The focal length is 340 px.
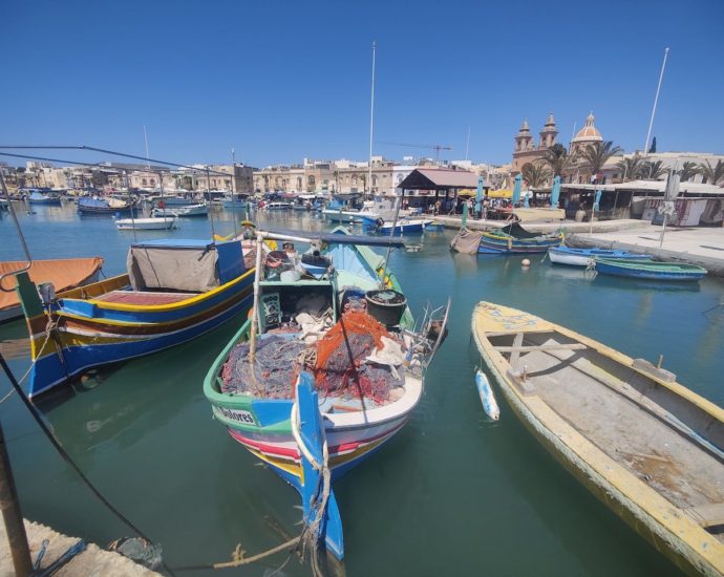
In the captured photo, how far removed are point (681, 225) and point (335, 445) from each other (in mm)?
45218

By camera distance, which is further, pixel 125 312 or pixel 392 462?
pixel 125 312

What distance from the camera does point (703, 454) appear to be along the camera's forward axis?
246 inches

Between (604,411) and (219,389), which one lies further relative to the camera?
(604,411)

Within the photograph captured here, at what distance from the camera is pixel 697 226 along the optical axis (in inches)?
1409

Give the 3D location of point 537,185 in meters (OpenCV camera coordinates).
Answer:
(25.81, -15.18, 50.47)

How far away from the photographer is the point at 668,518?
4441 millimetres

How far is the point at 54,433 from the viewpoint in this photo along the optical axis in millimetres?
7609

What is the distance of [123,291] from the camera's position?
11.6 metres

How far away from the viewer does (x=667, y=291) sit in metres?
19.4

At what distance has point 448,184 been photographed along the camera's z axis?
4166 cm

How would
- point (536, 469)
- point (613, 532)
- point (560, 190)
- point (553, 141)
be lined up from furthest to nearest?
point (553, 141)
point (560, 190)
point (536, 469)
point (613, 532)

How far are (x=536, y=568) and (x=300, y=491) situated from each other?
377cm

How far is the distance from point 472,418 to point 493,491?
80.7 inches

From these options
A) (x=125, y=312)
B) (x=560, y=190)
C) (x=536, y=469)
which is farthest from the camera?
(x=560, y=190)

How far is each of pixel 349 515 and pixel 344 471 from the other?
80 centimetres

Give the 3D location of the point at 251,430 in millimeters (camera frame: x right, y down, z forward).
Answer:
(-1722, 2212, 5348)

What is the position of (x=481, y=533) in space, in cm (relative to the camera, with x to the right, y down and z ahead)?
(196, 402, 564)

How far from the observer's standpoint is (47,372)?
825 cm

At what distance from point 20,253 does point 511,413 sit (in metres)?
36.1

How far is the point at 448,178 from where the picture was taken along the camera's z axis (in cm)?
4291

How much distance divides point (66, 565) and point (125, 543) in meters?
0.75

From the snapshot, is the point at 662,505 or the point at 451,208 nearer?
the point at 662,505
